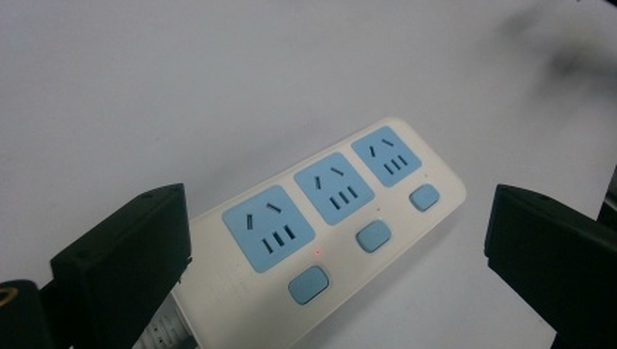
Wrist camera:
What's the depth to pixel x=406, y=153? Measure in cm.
approximately 20 centimeters
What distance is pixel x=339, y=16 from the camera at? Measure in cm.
approximately 30 centimeters
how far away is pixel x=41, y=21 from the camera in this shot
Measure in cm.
approximately 23 centimeters
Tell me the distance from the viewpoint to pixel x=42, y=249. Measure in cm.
approximately 16 centimeters
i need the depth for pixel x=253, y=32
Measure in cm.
approximately 27 centimeters
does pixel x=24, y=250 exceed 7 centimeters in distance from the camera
yes
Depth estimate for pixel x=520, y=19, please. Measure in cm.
approximately 38 centimeters
